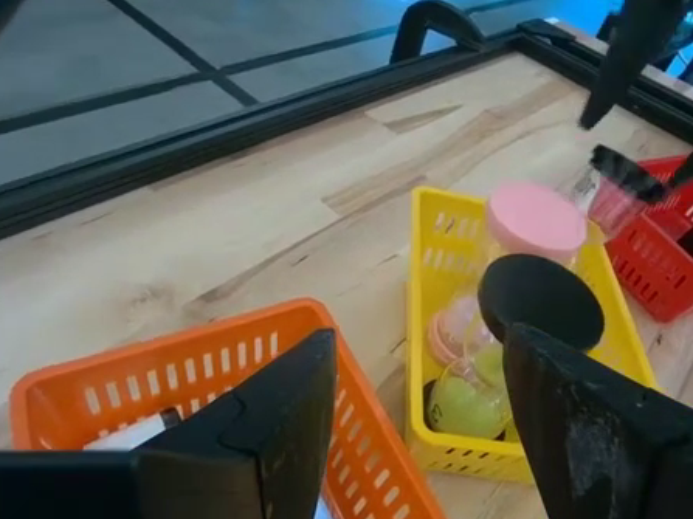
Camera-to-point at (394, 217) range?
A: 0.35 meters
B: 0.55 meters
Answer: A
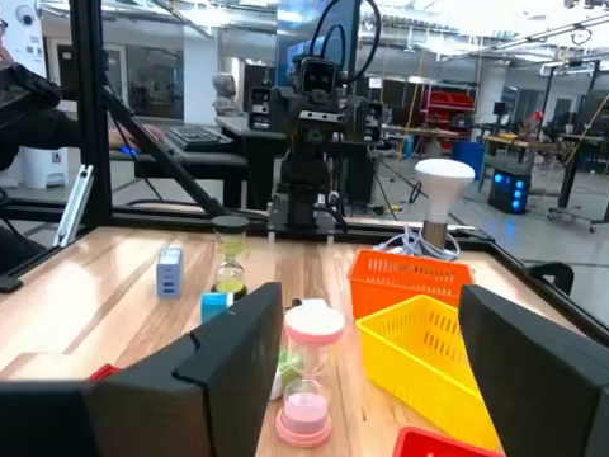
Camera-to-point at (421, 102) range?
A: 8.28 meters
B: 16.69 meters
C: 4.11 meters
D: 2.04 meters
Answer: C
